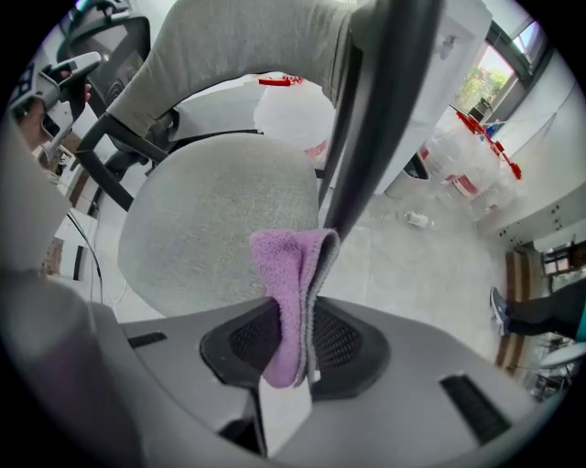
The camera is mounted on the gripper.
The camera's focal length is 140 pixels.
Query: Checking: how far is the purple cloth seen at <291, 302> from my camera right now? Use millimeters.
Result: About 91 millimeters from the camera.
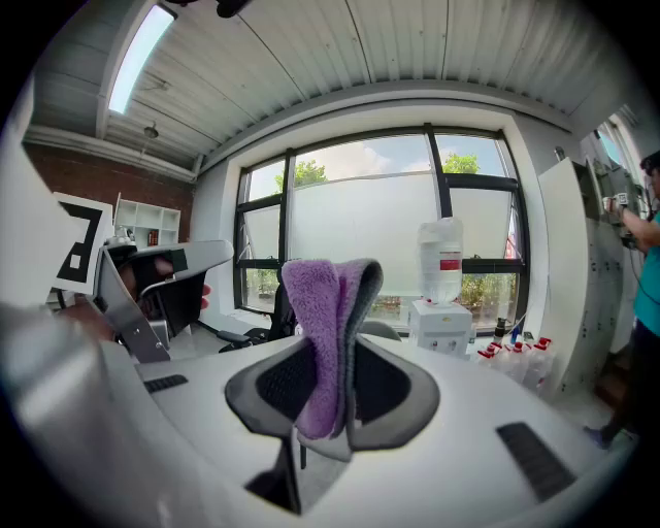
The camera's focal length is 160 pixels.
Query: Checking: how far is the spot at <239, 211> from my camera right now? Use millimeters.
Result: About 2000 millimeters from the camera.
